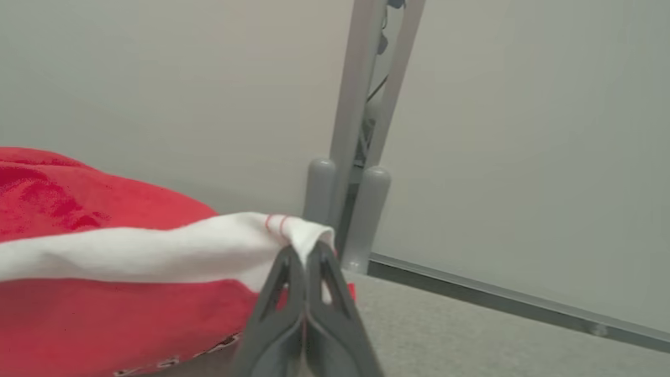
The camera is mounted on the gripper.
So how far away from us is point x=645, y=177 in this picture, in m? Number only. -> 0.51
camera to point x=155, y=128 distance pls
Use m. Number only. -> 0.59
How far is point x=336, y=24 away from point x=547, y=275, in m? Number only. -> 0.47
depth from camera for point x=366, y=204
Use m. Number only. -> 0.60
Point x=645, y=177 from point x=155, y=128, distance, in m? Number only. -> 0.63
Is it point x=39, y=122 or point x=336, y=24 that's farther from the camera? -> point x=39, y=122
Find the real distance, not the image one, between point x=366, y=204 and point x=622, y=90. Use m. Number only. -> 0.32
